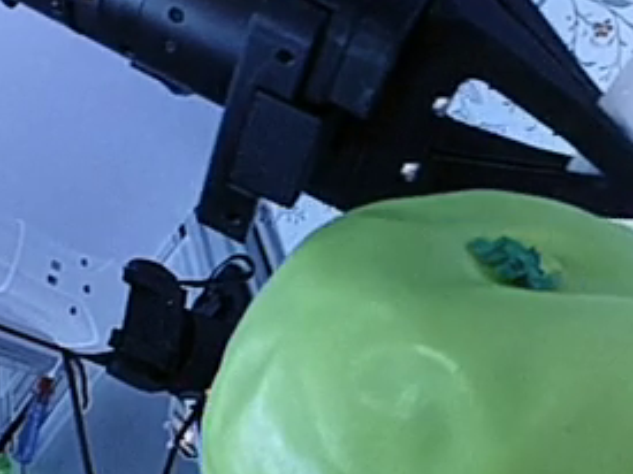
Input: I need to know which of pixel (565,337) and pixel (180,309) is farther from the camera.
Output: Pixel (180,309)
Input: checking depth order, pixel (512,224) or pixel (277,192) nearer the camera?
Output: Pixel (512,224)
Input: Work out how far pixel (505,447) is from the camera's viewpoint. Give it in inches.
Output: 2.7 inches
Input: Estimate the real-world distance between pixel (505,447) and pixel (180,309). Give it in inches.
Output: 21.1 inches
